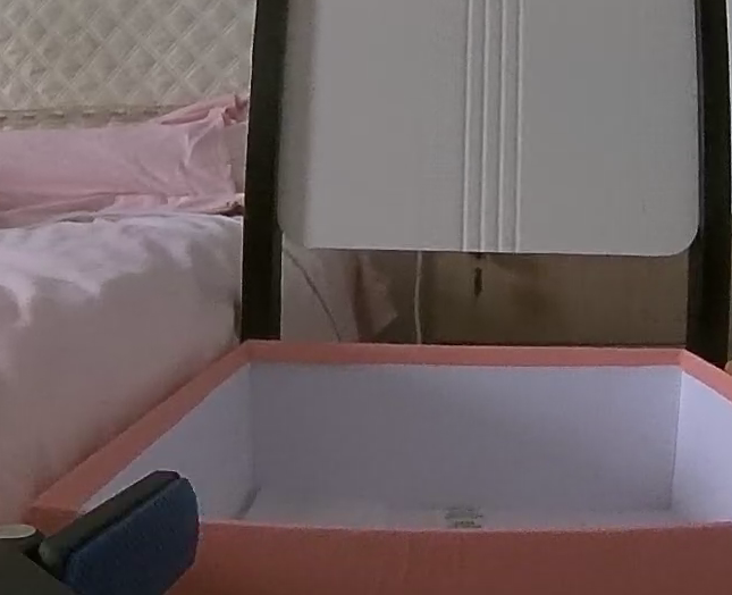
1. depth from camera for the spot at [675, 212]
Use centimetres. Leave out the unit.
55.4
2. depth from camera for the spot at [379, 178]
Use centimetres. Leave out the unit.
57.4
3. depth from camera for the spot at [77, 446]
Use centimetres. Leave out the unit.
31.5
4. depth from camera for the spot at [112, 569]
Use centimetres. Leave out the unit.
11.1
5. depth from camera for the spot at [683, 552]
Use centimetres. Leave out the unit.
23.1
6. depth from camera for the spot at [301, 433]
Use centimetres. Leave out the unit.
56.9
